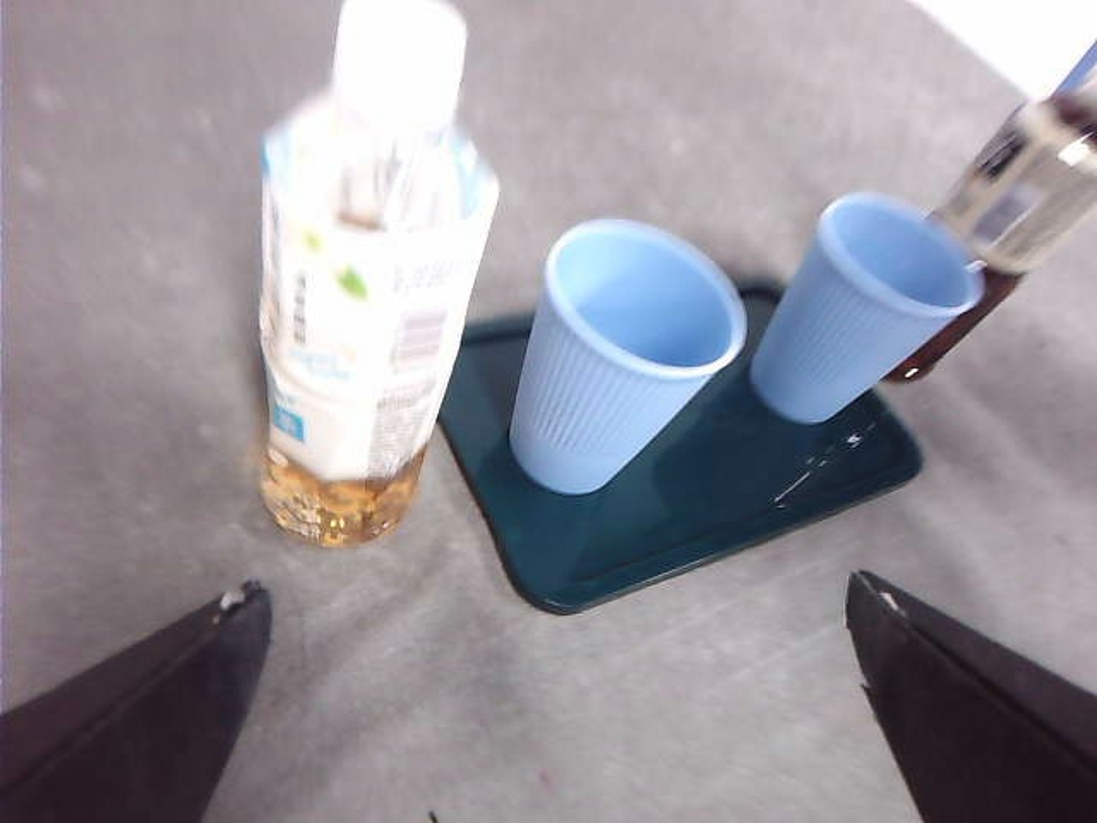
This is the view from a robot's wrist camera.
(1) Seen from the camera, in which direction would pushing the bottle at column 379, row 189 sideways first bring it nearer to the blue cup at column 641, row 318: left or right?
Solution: right
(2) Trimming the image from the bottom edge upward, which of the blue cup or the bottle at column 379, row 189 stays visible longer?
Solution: the bottle
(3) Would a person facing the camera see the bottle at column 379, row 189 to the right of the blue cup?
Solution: yes
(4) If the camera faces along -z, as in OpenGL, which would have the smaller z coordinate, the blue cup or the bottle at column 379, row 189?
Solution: the blue cup
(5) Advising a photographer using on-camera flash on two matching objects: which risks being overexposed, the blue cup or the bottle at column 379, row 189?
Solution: the bottle
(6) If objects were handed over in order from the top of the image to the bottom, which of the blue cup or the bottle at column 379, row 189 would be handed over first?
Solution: the bottle
